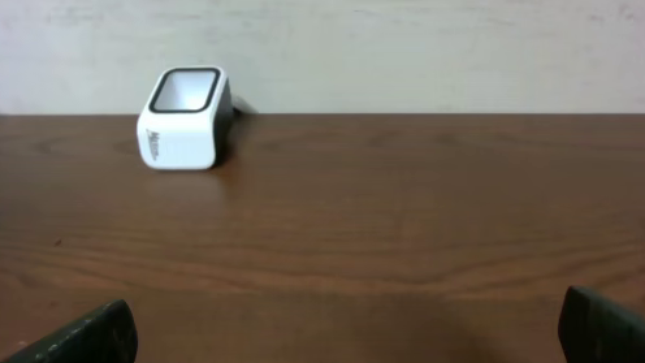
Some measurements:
Do you think the surface at (174, 353) or the surface at (329, 69) is closer to the camera? Reply in plain English.
I'd say the surface at (174, 353).
Do you think the surface at (48, 184) or the surface at (302, 225) is closer to the camera? Reply in plain English.
I'd say the surface at (302, 225).
Do you think the surface at (393, 181) or the surface at (263, 312) is closer to the camera? Reply in plain English.
I'd say the surface at (263, 312).
